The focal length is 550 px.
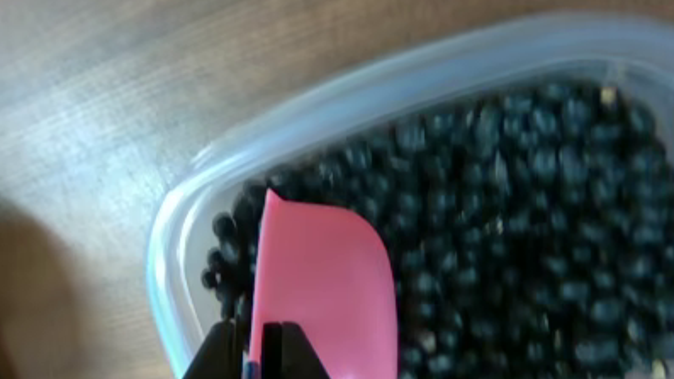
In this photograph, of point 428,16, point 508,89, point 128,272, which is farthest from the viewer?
point 128,272

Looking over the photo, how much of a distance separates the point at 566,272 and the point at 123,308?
190 mm

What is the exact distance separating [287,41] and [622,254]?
132mm

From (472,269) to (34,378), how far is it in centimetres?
23.6

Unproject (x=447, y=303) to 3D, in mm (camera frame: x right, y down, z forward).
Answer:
(34, 36, 186)

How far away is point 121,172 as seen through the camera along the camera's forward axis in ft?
0.793

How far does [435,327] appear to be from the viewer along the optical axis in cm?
18.3

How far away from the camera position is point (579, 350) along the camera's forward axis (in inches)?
6.81

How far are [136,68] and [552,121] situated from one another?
16.5 cm

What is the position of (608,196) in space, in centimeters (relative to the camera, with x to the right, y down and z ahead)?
(7.8, 0.1, 17.2)

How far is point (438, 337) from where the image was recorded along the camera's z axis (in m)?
0.182

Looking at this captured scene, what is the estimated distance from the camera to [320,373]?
0.075 m

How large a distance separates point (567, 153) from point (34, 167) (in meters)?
0.231

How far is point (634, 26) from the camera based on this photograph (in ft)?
0.600

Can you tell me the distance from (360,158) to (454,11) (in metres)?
0.063

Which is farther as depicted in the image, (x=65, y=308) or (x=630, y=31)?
(x=65, y=308)

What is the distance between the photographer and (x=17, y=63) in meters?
0.244

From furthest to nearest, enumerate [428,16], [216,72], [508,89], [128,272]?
[128,272]
[216,72]
[428,16]
[508,89]

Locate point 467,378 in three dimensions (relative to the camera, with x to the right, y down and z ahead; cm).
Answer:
(3.9, 5.7, 18.0)

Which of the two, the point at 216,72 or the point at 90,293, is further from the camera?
the point at 90,293

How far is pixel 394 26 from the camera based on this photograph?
201 millimetres

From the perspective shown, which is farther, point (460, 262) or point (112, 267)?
point (112, 267)

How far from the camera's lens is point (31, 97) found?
246mm
